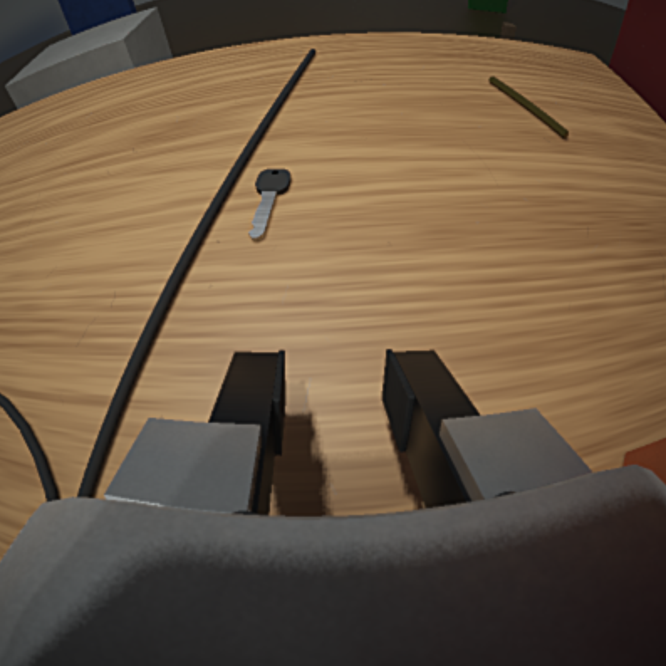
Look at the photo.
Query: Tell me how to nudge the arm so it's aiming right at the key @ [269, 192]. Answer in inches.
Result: left: 1.1 in, up: 2.1 in
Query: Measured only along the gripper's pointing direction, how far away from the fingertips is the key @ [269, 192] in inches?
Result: 3.8 in
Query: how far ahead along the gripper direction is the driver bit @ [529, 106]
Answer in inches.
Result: 5.8 in
